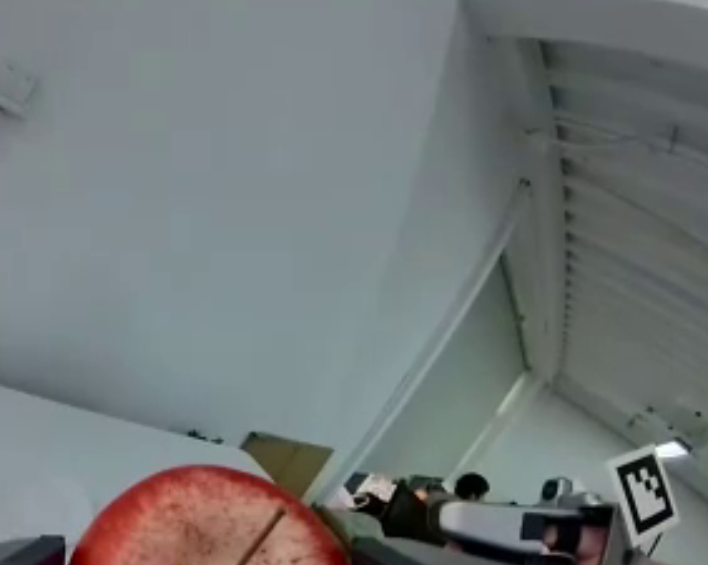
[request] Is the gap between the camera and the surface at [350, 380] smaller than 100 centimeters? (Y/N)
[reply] N
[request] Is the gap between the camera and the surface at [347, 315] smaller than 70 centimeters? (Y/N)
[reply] N
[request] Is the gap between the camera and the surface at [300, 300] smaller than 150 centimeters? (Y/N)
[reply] Y
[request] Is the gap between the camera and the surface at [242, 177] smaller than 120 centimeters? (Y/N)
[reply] Y
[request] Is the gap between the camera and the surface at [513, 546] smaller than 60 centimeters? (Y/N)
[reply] Y
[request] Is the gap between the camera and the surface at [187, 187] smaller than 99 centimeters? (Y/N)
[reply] Y
